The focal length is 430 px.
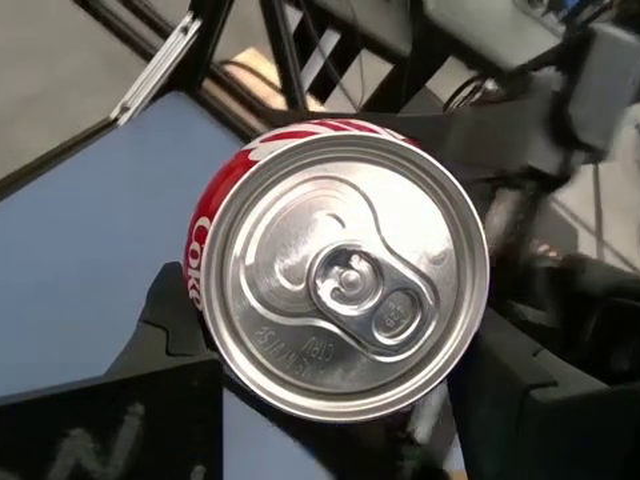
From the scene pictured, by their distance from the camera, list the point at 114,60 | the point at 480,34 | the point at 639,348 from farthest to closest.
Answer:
the point at 114,60, the point at 480,34, the point at 639,348

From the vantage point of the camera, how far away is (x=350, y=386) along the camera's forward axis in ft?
0.279

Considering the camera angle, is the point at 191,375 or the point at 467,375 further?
the point at 467,375

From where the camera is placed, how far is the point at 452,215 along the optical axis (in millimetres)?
86

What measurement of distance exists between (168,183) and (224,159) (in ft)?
0.294

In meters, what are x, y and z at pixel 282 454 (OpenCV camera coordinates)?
(-0.038, 0.211, 0.421)

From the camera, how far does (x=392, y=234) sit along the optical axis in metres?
0.084

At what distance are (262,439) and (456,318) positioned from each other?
1.270ft

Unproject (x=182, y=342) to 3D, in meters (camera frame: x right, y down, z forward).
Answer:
(-0.023, 0.017, 0.072)

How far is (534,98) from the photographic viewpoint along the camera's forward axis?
0.117 metres

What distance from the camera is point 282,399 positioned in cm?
8.3

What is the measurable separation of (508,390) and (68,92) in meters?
1.665

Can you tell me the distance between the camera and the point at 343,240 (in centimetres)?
8.3

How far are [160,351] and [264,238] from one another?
0.092 feet

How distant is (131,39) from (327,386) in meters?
0.631

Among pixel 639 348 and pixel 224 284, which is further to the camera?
pixel 639 348

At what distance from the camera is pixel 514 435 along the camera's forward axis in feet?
0.235

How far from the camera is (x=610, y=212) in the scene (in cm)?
316.9

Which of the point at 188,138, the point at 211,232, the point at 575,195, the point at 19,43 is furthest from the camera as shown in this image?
the point at 575,195

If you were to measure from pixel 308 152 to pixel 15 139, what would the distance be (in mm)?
1479

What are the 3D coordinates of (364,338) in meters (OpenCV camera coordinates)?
(0.009, 0.019, 0.084)

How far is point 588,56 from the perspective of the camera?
0.110 m

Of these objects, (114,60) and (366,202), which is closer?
(366,202)
